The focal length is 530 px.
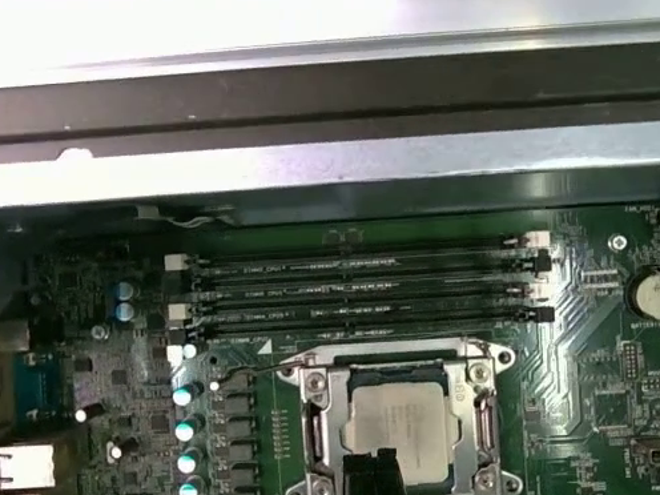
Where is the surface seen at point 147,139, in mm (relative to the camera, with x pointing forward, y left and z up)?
(83, 28, 17)

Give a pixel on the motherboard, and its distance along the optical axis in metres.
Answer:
(624, 386), 0.222 metres

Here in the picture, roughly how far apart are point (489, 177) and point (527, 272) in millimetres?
146

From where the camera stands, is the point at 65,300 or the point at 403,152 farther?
the point at 65,300

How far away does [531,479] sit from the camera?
222 mm

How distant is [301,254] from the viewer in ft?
0.751

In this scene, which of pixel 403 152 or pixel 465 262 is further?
pixel 465 262

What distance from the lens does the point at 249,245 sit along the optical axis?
0.230m

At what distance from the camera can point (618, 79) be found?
0.078m

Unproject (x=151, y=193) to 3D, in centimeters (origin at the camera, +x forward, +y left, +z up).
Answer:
(8.3, 2.8, 0.8)

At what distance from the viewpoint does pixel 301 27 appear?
26.0cm

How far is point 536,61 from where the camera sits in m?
0.079

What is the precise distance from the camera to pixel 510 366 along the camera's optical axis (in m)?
0.224

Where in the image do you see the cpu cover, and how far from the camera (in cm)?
(316, 434), 22.2 cm

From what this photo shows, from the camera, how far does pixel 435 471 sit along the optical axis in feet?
0.708

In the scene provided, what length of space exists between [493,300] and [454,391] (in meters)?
0.042

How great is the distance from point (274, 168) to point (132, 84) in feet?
0.083

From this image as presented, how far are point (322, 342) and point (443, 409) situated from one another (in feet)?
0.190

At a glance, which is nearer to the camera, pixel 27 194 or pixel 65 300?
pixel 27 194
